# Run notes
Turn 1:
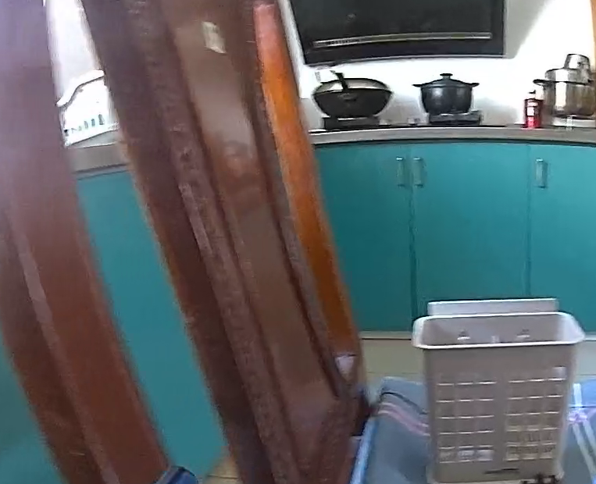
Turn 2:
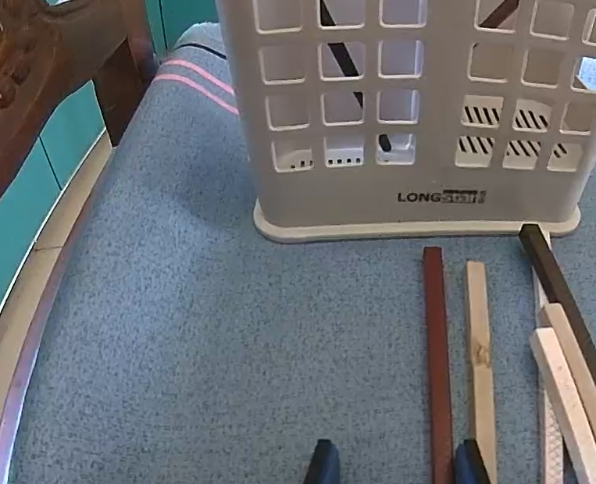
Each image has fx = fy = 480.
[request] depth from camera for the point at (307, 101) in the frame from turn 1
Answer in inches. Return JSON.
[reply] {"estimate_in": 84.4}
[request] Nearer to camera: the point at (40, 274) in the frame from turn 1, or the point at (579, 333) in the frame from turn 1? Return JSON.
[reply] {"estimate": "point at (40, 274) in the frame from turn 1"}
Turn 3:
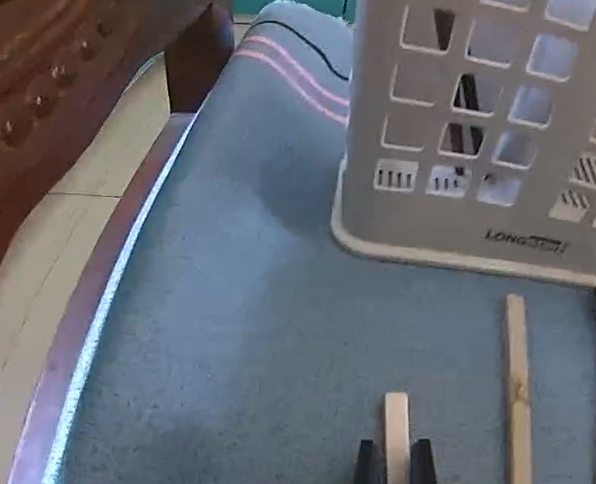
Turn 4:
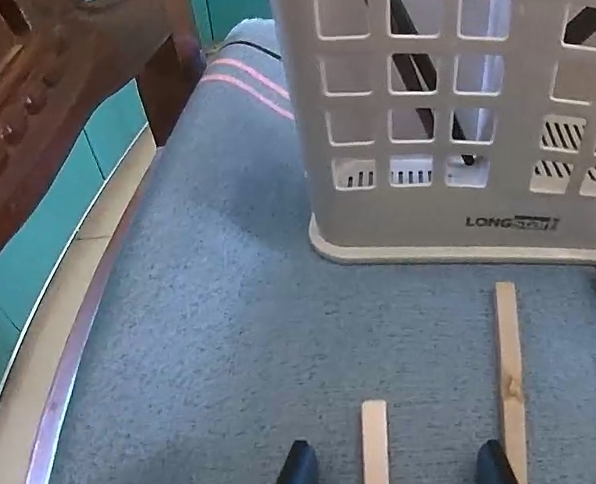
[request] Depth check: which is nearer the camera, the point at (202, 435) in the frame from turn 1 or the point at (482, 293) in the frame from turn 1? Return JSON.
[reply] {"estimate": "point at (202, 435) in the frame from turn 1"}
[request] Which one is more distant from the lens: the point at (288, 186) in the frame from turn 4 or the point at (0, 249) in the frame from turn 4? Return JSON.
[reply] {"estimate": "point at (288, 186) in the frame from turn 4"}
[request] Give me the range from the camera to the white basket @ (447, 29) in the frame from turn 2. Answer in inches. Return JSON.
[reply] {"estimate_in": 4.7}
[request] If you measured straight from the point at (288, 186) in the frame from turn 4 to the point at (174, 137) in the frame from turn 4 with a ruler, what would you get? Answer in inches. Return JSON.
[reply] {"estimate_in": 2.1}
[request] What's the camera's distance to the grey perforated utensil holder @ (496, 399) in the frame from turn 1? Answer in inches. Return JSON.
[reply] {"estimate_in": 14.3}
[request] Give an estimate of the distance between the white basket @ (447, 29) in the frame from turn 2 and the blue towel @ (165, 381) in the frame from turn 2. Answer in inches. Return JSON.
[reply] {"estimate_in": 5.0}
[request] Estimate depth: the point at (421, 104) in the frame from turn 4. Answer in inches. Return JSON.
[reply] {"estimate_in": 4.6}
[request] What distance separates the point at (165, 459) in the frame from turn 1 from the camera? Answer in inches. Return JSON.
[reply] {"estimate_in": 6.6}
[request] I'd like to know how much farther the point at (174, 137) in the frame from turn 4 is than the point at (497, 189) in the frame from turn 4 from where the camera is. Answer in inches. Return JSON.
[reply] {"estimate_in": 2.4}
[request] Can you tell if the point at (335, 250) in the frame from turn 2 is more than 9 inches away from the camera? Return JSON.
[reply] {"estimate": false}
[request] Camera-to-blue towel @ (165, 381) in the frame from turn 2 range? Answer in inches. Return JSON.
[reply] {"estimate_in": 5.3}
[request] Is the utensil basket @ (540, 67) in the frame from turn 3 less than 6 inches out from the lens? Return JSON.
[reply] {"estimate": true}
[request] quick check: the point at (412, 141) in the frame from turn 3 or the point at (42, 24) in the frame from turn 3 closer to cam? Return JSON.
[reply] {"estimate": "point at (42, 24) in the frame from turn 3"}
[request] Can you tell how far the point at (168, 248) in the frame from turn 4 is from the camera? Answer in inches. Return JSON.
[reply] {"estimate_in": 6.2}
